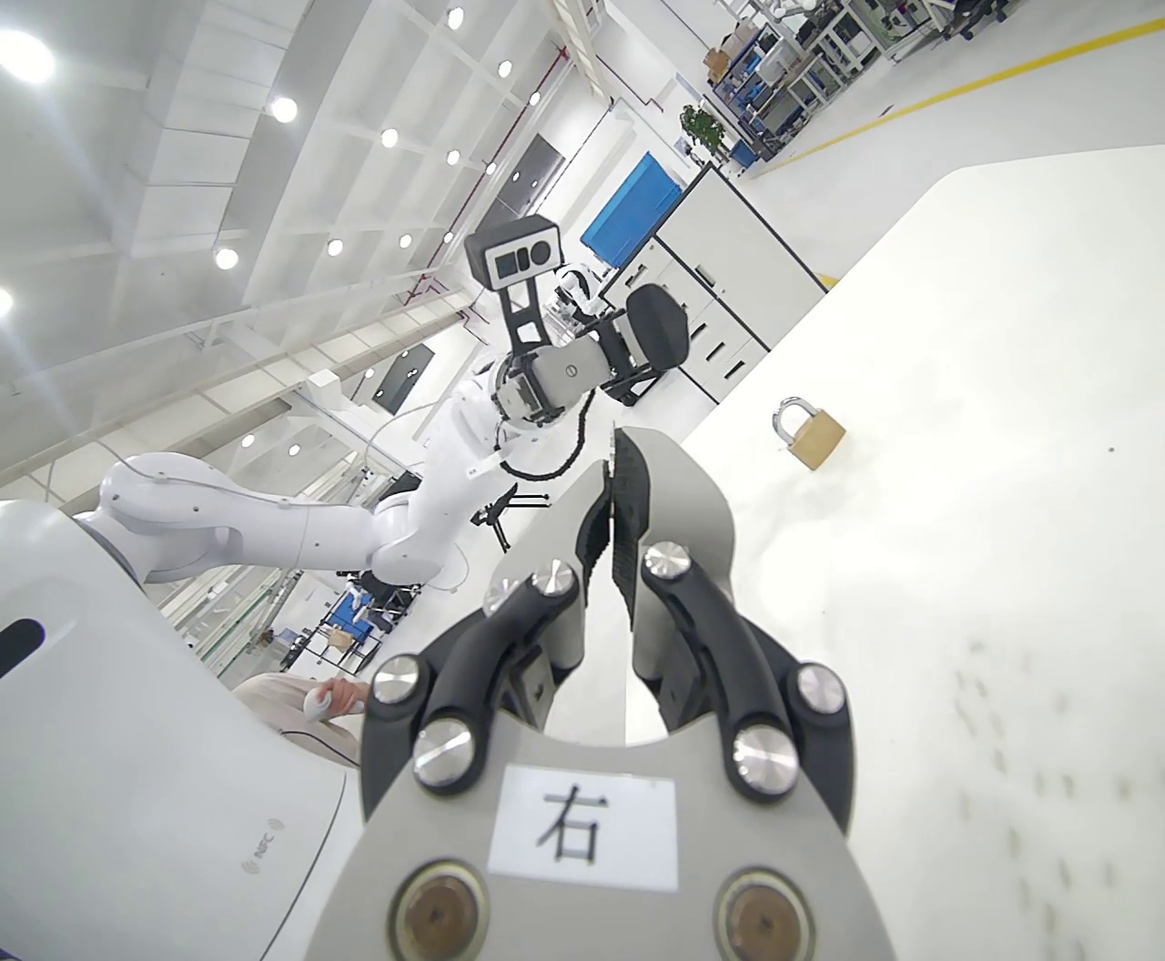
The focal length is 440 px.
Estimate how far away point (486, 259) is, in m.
0.307
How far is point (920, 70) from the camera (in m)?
3.119
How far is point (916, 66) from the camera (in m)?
3.230
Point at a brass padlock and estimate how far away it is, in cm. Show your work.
Position in the image: (819, 435)
Opposite edges: (788, 448), (820, 411)
Apparent span = sqrt((820 - 788)^2 + (448 - 411)^2) = 49 px
Actual span: about 4.1 cm
Depth = focal length * actual span / apparent span = 440 * 4.1 / 49 = 36.8 cm
